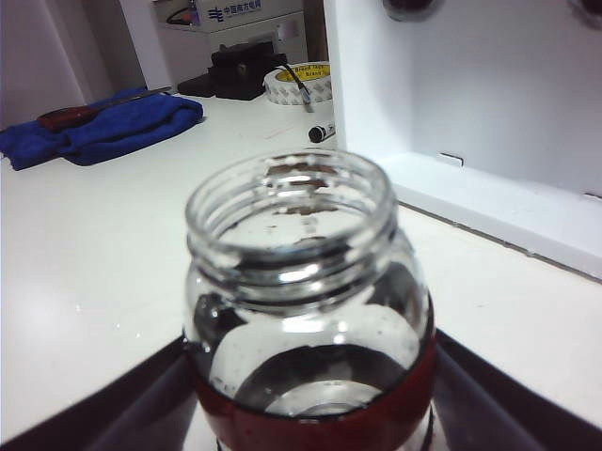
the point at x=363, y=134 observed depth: 33.6 cm.
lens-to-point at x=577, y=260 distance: 23.6 cm.
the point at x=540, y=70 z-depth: 24.5 cm.
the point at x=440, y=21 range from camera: 27.6 cm.
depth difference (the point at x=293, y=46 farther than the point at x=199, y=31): 28.6 cm.
